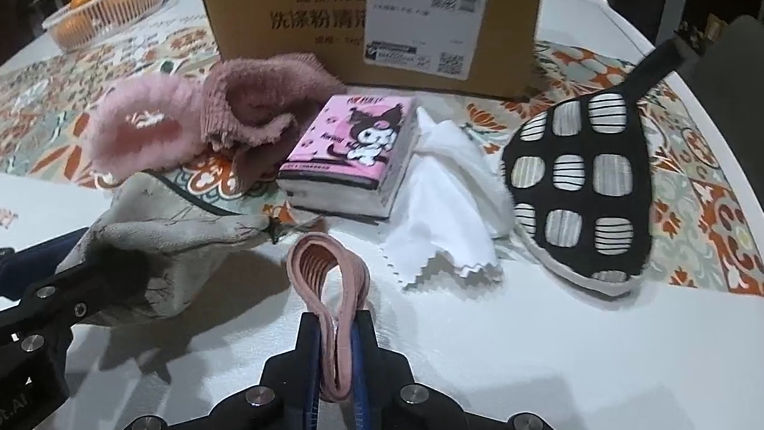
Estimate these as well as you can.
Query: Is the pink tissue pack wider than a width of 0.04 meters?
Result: Yes
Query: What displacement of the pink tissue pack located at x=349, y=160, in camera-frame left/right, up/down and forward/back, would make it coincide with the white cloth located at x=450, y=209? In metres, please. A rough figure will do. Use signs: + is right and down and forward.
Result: (0.04, 0.02, 0.00)
